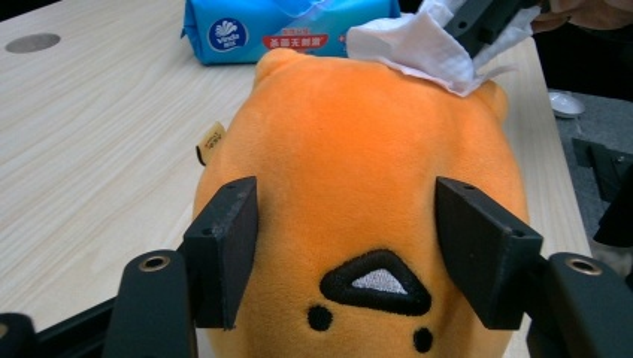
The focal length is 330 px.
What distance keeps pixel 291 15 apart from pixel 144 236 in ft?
0.722

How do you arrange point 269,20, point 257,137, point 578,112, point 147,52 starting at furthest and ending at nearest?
point 578,112 > point 147,52 > point 269,20 > point 257,137

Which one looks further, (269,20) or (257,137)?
(269,20)

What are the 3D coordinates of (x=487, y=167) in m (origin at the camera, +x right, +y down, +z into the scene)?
(0.053, -0.004, 0.101)

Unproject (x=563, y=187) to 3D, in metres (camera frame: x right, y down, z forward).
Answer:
(0.168, 0.005, 0.218)

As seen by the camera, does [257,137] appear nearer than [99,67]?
Yes

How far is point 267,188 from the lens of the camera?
0.296ft

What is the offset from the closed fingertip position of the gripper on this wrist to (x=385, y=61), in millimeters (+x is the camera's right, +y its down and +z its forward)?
(17, -52, 10)

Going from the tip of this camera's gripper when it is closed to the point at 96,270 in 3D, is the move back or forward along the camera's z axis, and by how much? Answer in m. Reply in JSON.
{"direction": "forward", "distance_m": 0.053}

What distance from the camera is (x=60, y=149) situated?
0.230m

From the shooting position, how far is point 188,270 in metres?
0.065

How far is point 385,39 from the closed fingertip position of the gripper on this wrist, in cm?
6.3

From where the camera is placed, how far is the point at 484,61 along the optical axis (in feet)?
0.434

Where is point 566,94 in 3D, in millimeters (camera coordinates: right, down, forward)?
(1131, -383, 1454)

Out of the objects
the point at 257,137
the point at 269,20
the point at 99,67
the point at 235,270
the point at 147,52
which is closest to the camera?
the point at 235,270

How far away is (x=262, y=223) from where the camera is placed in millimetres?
88

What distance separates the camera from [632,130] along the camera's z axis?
1338 mm

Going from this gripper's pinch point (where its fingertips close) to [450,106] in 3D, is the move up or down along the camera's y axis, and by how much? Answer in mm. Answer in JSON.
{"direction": "up", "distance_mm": 35}

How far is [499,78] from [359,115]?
0.290 m

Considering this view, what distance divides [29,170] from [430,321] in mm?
261

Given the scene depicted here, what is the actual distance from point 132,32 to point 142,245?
30.2 cm

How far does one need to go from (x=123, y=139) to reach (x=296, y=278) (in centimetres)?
21.7

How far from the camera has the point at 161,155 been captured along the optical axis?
0.745 ft

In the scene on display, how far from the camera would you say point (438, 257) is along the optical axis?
86 mm

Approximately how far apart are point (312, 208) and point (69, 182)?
201mm

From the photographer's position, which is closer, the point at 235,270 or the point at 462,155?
the point at 235,270

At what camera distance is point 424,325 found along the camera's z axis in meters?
0.079
